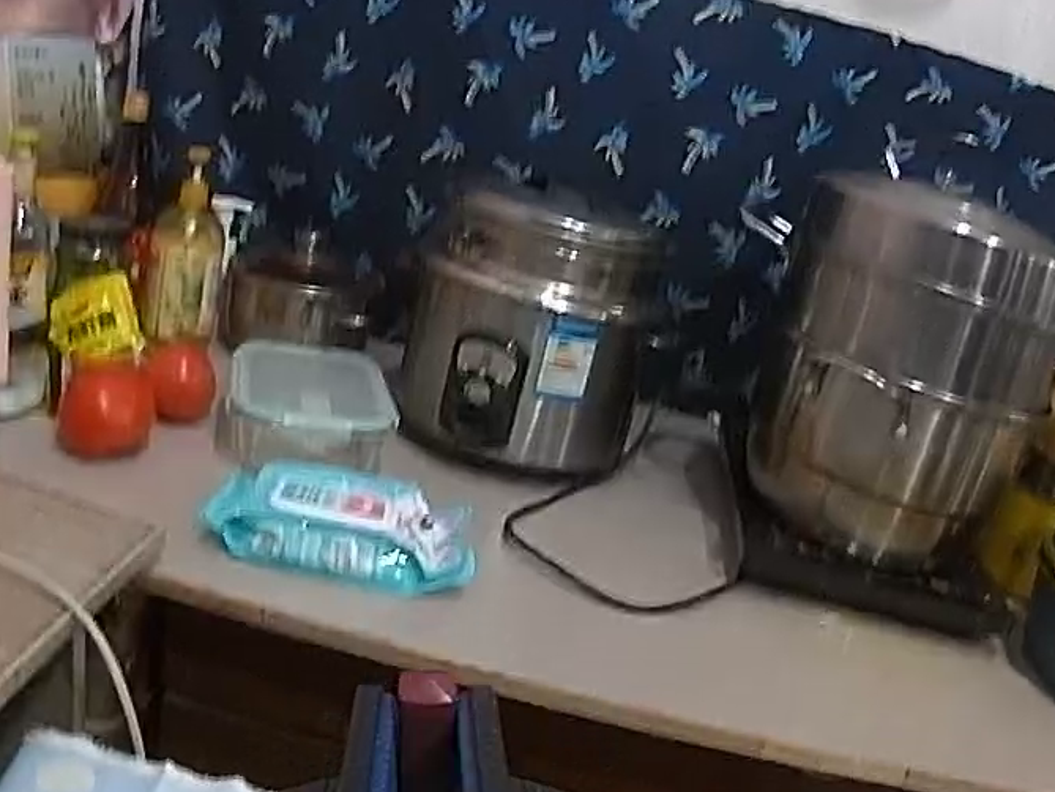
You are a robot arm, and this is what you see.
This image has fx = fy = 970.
What's the distance to the grey counter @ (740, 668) from the camera position? Use meters. Answer: 0.697 metres
Can you tell whether the steel rice cooker is broader than 0.1 metres? True or false? Answer: true
How distant is the stacked steamer pot @ (913, 368) from the steel rice cooker @ (535, 336)? Use meters. Answer: 0.338 metres
Which is nearer to the camera, would you say: the wet wipes pack or the steel rice cooker? Answer: the wet wipes pack
The stacked steamer pot — depth? Use meters. Answer: 0.735 metres
